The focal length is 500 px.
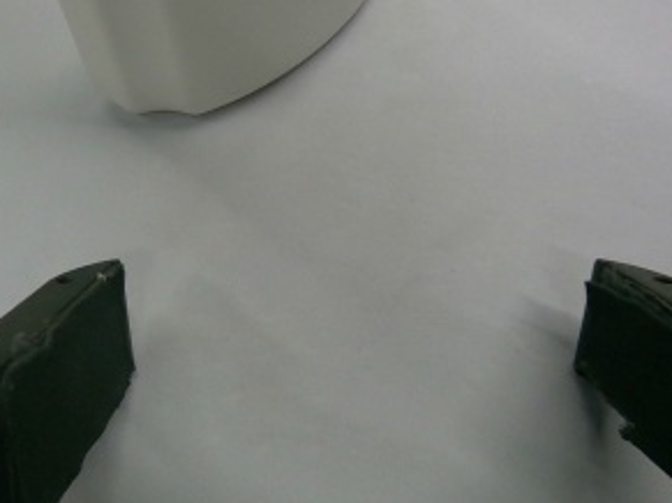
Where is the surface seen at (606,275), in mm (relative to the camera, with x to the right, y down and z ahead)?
(43, 4, 82)

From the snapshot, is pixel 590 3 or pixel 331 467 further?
pixel 590 3

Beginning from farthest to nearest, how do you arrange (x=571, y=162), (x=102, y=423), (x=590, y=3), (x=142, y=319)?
1. (x=590, y=3)
2. (x=571, y=162)
3. (x=142, y=319)
4. (x=102, y=423)

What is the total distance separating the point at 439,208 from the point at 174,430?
7.3 cm

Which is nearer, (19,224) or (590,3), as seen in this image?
(19,224)

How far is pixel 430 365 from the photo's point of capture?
0.100 m

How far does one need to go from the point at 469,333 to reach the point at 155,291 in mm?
65

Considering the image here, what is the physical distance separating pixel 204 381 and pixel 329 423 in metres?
0.025

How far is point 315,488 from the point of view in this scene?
8.9cm

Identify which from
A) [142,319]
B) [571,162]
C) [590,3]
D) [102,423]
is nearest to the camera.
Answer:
[102,423]

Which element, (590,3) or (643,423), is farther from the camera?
(590,3)

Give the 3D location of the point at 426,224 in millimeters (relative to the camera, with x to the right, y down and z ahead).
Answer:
(20, -6, 114)

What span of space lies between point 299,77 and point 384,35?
0.028m

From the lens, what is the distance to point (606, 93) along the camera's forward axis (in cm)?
13.5

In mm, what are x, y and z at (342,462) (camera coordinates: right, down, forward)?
(1, 38, 91)

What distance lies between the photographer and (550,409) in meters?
0.097

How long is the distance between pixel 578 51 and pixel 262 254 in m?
0.105

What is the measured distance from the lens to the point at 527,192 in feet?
0.392

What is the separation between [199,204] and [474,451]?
7.7 centimetres

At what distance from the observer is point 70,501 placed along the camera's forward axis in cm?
8.6

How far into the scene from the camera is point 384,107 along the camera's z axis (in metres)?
0.129

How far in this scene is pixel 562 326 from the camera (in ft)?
0.345

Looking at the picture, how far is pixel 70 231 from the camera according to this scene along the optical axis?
0.109 metres
